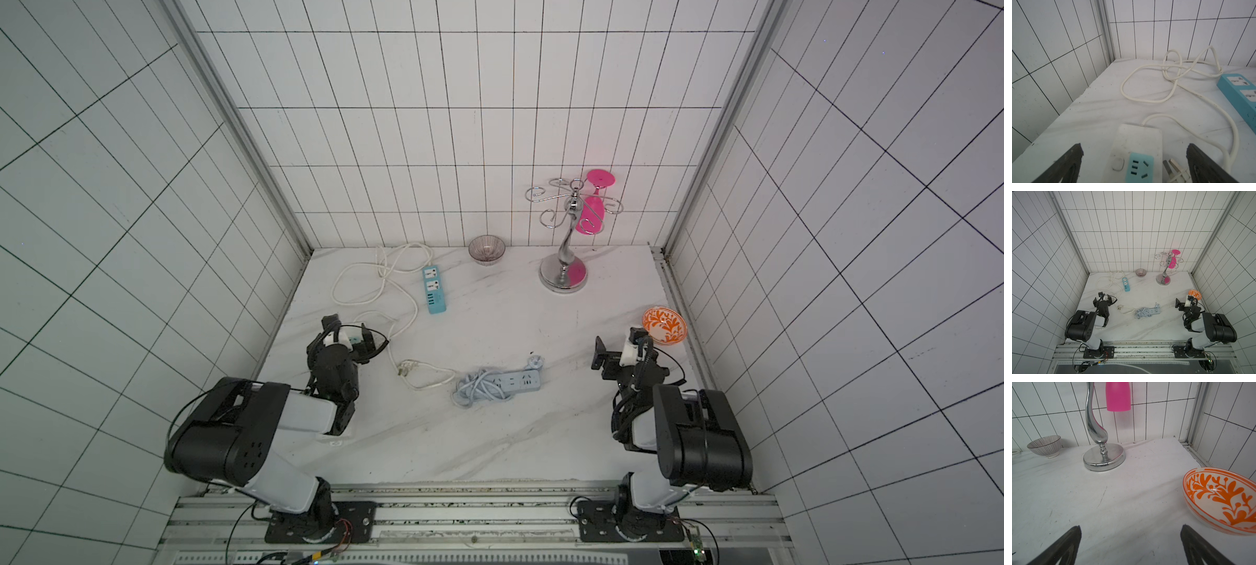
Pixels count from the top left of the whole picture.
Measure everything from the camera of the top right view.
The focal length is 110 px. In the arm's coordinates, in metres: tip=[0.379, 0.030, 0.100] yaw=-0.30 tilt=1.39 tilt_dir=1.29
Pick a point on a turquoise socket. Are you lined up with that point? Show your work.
Turquoise socket: pixel (1250, 107)
Going straight down, the gripper lands at: (1135, 174)
Gap right in the picture ≈ 0.214 m
Gap up in the picture ≈ 0.091 m
Picture right, in the arm's axes = (cos(yaw), sin(yaw)) = (cos(-0.30), sin(-0.30)) = (0.955, -0.296)
Picture up, in the arm's axes = (-sin(yaw), cos(yaw)) = (0.296, 0.955)
Move = gap right × picture right + gap up × picture up = 0.214 × (0.955, -0.296) + 0.091 × (0.296, 0.955) = (0.231, 0.024) m
Goal = tip + move = (0.379, 0.030) + (0.231, 0.024) = (0.610, 0.054) m
Distance to move = √(0.231² + 0.024²) = 0.232 m
Lined up (within 0.02 m)? 0.232 ≥ 0.02, so no
